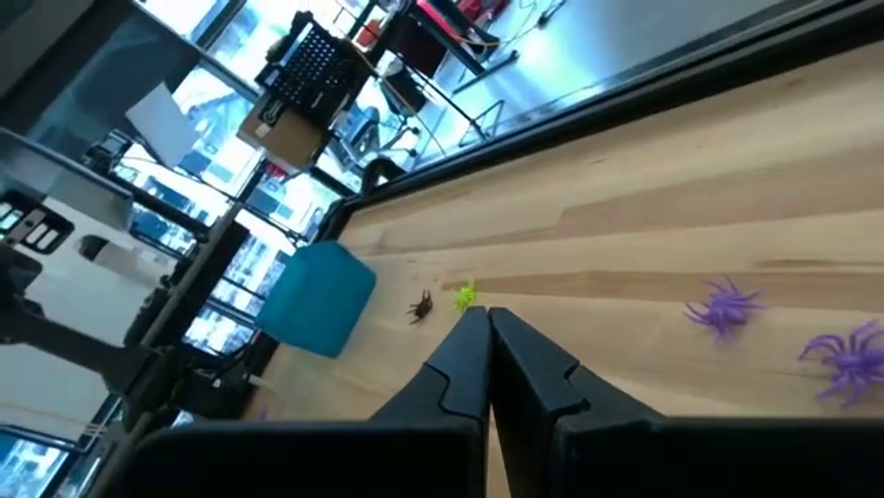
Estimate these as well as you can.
Input: I want to point straight at the purple spider at x=854, y=358. In my camera view, up or down?
Output: down
Input: how far do the fingers have to go forward to get to the purple spider at x=854, y=358
Output: ~1.5 inches
Input: Is the small black spider at x=421, y=309 found on the right side of the jaws from the camera's view? Answer yes or no.
Output: no
Input: Range to the small black spider at x=421, y=309?
Output: ~16.2 inches
Input: Left or right: where is the purple spider at x=854, y=358 relative to the jaws?
Output: right
